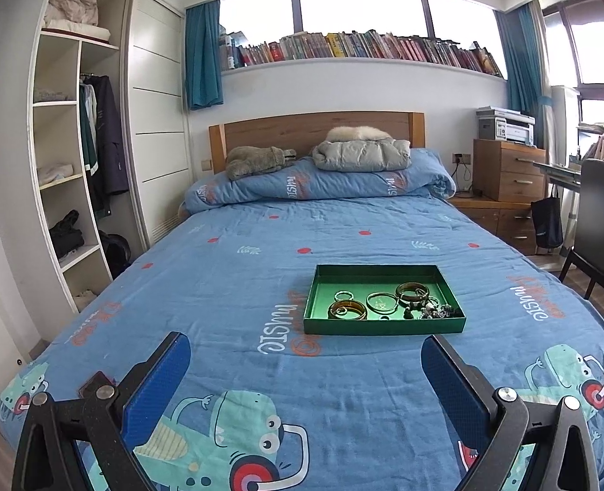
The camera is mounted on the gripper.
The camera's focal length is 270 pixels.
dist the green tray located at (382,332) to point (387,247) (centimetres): 41
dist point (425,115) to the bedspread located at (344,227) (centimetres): 134
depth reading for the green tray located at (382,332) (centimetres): 45
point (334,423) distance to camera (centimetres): 30
